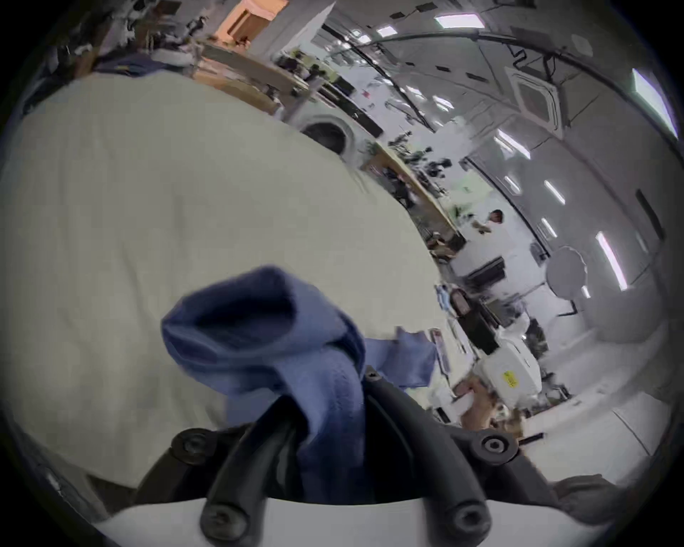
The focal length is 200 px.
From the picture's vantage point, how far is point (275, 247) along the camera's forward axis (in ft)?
1.108

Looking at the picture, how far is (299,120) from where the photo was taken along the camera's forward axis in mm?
1043

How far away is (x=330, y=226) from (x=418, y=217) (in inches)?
189.72

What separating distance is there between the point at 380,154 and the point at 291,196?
1238 millimetres

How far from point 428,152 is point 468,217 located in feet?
7.552

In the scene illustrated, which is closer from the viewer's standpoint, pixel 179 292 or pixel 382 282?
pixel 179 292

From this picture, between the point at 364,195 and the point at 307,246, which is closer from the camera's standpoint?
the point at 307,246

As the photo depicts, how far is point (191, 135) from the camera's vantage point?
30.5 centimetres

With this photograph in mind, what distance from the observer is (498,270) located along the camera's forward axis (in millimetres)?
5014

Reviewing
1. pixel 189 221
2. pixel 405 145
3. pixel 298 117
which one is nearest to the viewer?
pixel 189 221

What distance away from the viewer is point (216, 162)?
0.327 m

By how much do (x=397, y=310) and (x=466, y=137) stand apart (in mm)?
7393

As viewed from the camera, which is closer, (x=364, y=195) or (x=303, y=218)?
(x=303, y=218)

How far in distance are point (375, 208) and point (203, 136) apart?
686mm

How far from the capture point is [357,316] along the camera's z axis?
1.303 ft

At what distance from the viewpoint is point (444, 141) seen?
5036mm

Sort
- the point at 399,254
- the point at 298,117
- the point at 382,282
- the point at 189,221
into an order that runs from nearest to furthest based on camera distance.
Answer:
the point at 189,221, the point at 382,282, the point at 399,254, the point at 298,117

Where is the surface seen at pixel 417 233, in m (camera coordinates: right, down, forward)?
(0.466, -0.251, 1.192)

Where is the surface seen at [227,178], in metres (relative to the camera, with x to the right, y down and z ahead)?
(-0.227, -0.189, 0.330)

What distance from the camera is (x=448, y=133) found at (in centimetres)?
495.2

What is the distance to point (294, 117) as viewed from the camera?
1.018 metres

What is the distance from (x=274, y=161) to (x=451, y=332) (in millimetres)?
911

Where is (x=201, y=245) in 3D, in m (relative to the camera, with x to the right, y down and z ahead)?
(-0.196, -0.040, 0.236)
